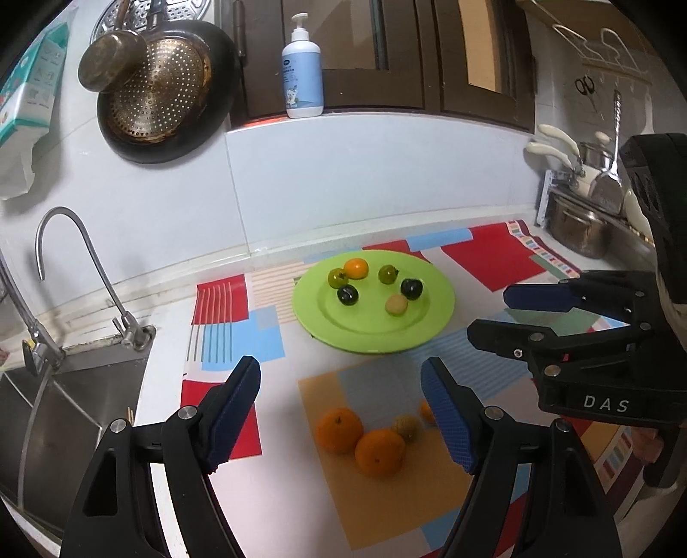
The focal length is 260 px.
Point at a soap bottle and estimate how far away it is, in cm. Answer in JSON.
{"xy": [301, 66], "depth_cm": 27.7}
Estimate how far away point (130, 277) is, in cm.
36.5
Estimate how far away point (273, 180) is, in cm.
36.7
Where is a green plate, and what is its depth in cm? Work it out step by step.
Position in the image: (359, 328)
Edge pixels: (292, 301), (454, 301)
Size in pixels = 454 - 292 = 162 px
Physical size ~ 21.4 cm
Distance = focal length * physical size / size in pixels = 260 * 21.4 / 162 = 34.3 cm
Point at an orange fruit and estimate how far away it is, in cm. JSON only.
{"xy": [339, 429], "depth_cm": 18.9}
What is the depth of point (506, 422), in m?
0.063
